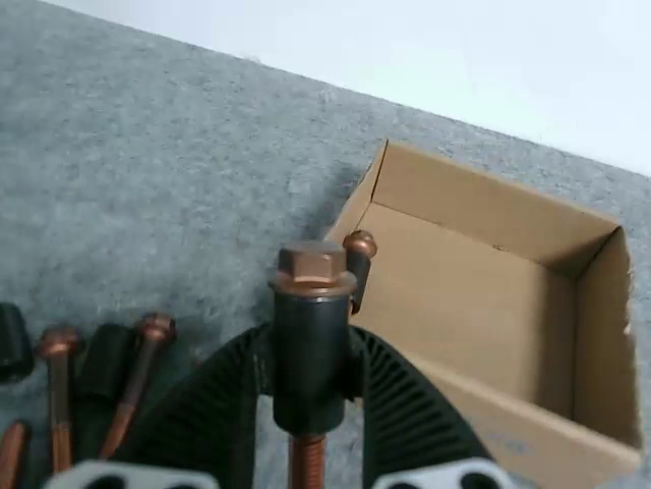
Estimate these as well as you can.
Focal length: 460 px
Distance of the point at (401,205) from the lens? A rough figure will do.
Maybe 32cm.
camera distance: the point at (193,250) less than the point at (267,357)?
no
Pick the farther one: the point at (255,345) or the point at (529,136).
Probably the point at (529,136).
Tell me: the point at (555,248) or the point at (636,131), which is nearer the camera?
The nearer one is the point at (555,248).
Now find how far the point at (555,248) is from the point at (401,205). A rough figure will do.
They're about 10cm apart.
